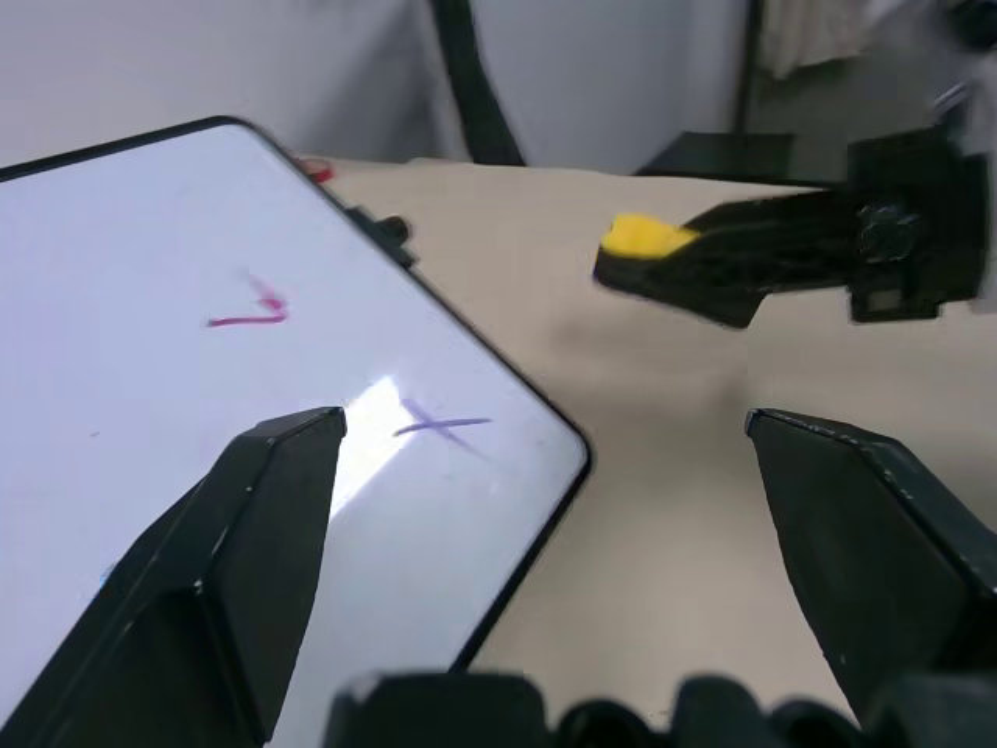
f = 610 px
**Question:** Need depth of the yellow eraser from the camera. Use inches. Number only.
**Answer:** 9.2

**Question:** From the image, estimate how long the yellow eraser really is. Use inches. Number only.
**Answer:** 1.4

